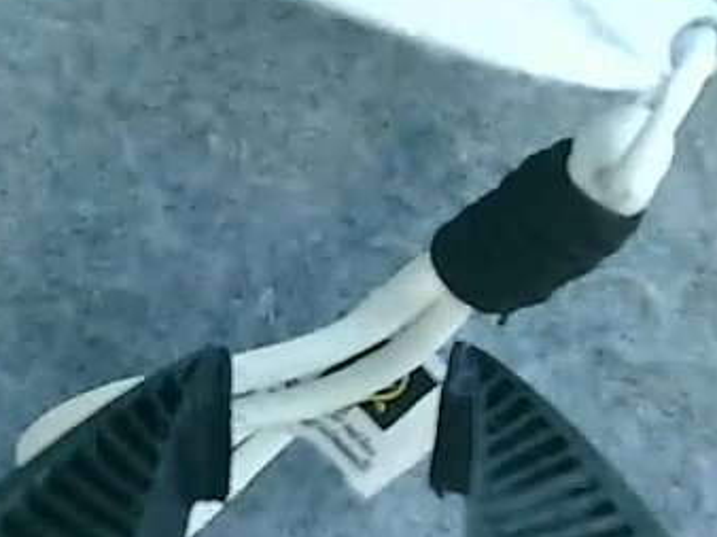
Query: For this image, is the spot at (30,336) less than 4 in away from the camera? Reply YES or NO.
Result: NO
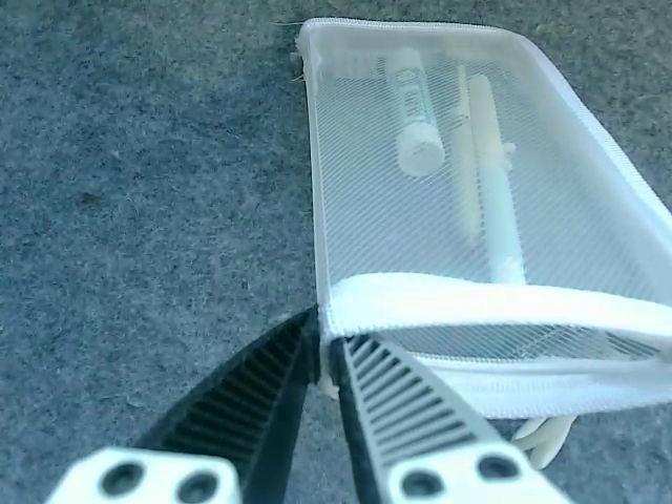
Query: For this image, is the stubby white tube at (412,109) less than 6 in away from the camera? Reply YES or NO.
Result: NO
